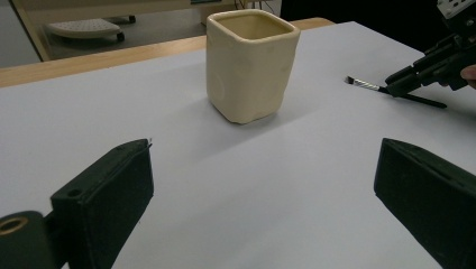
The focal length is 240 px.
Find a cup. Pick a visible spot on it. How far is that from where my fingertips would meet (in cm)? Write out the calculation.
Where the fingertips would meet: pixel (259, 150), depth ≈ 11.4 cm
Cup: pixel (250, 63), depth ≈ 23.7 cm
Forward = object depth − fingertip depth = 23.7 − 11.4 = 12.3 cm
Right of the fingertips ≈ 0.3 cm
Down from the fingertips ≈ -7.7 cm
Straight-line distance = √(forward² + right² + down²) = √(12.3² + 0.3² + (-7.7)²) = 14.5 cm
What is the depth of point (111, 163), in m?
0.070
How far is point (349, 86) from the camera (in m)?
0.392
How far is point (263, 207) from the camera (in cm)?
22.3
